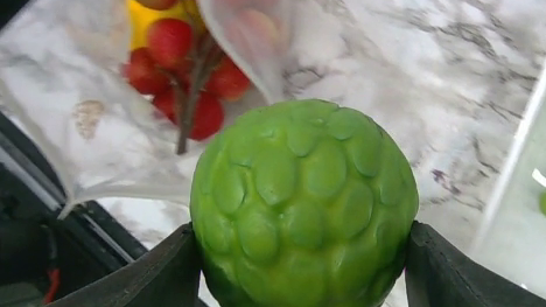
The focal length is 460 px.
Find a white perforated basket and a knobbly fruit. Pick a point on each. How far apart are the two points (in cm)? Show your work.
White perforated basket: pixel (517, 244), depth ≈ 32.0 cm
Knobbly fruit: pixel (305, 201), depth ≈ 11.9 cm
Gap in the image plane ≈ 14.4 cm
Depth gap = 32.0 − 11.9 = 20.1 cm
Distance = √(gap in the image plane² + depth gap²) = √(14.4² + 20.1²) = 24.7 cm
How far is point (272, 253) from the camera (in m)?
0.118
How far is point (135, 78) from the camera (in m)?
0.336
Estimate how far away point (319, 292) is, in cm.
12.0
